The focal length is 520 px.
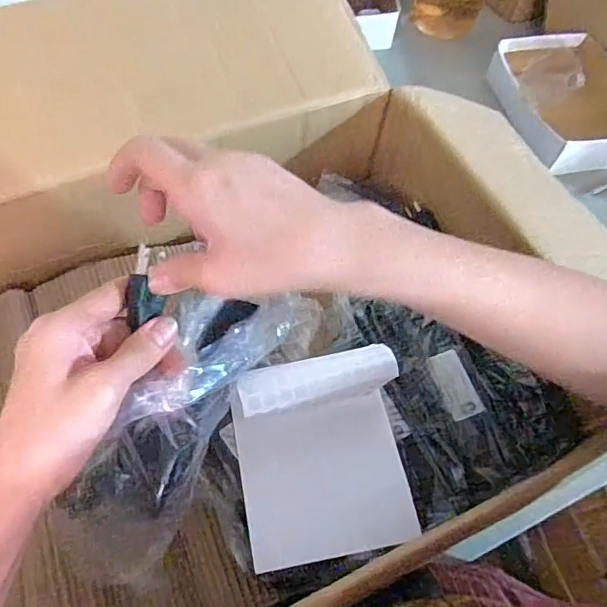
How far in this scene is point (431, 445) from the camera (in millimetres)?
431

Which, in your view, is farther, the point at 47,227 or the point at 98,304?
the point at 47,227

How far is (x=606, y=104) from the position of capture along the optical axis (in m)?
0.858

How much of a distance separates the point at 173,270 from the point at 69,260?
0.285 m

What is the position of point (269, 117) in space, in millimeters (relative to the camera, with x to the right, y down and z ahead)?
(-34, -185, 499)

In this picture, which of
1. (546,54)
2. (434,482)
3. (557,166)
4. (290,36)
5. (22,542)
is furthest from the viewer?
(546,54)

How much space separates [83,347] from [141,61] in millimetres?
326

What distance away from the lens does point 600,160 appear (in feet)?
2.442

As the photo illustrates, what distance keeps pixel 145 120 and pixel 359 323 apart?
0.916 ft

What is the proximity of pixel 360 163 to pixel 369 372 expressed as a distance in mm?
291

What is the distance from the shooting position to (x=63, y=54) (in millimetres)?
460

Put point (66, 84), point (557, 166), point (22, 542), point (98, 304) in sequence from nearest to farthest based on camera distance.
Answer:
point (22, 542) < point (98, 304) < point (66, 84) < point (557, 166)

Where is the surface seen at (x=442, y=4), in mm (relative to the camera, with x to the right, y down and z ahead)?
(256, -552, 931)

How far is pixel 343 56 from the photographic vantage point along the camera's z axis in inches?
20.54

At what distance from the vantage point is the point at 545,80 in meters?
0.877

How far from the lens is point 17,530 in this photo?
257mm

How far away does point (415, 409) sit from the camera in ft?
1.455

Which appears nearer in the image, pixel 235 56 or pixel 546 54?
pixel 235 56

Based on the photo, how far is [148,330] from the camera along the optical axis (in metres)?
0.315

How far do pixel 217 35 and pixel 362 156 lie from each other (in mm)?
206

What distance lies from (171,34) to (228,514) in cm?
44.0

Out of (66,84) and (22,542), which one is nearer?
(22,542)

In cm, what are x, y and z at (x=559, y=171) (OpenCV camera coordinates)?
(37.3, -19.4, 76.4)
